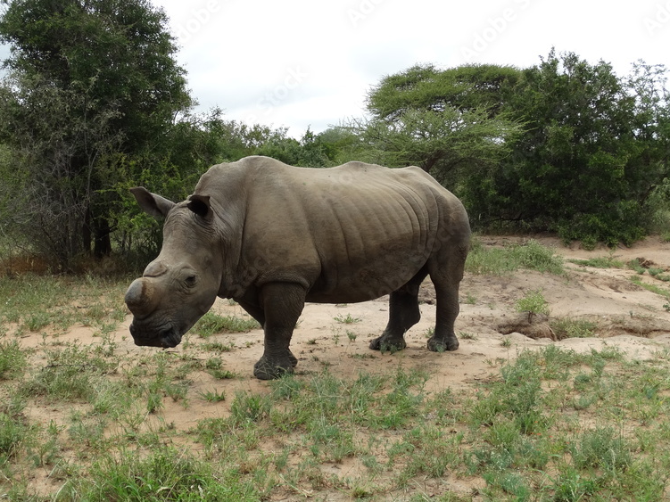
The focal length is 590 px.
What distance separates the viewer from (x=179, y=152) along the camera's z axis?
1243cm

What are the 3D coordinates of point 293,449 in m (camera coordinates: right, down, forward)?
(-0.26, 1.23, 3.65)

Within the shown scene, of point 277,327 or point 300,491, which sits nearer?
point 300,491

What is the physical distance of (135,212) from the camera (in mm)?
11213

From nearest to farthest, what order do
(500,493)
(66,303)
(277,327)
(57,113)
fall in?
(500,493)
(277,327)
(66,303)
(57,113)

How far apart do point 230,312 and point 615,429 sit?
576 cm

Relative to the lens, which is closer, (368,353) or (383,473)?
(383,473)

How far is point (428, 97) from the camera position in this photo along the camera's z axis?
26.0 m

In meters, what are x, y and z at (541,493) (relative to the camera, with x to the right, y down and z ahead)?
(1.05, 1.24, 3.09)

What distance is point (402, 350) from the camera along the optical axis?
20.9 feet

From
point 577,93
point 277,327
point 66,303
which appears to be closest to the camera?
point 277,327

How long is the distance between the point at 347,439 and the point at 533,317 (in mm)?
5374

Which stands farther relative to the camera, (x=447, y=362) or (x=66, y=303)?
(x=66, y=303)

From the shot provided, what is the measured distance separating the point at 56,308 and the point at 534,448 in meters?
6.95

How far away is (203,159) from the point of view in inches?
510

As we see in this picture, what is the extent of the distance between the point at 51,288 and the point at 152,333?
6318 mm

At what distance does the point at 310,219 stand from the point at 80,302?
5.23 meters

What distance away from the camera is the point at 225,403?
454cm

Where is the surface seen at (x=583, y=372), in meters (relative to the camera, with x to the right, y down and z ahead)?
(2.24, 1.10, 5.48)

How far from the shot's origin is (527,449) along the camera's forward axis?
11.7 ft

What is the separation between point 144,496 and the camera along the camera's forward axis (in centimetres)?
290

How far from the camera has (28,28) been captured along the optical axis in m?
11.3

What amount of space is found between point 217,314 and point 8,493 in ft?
17.1
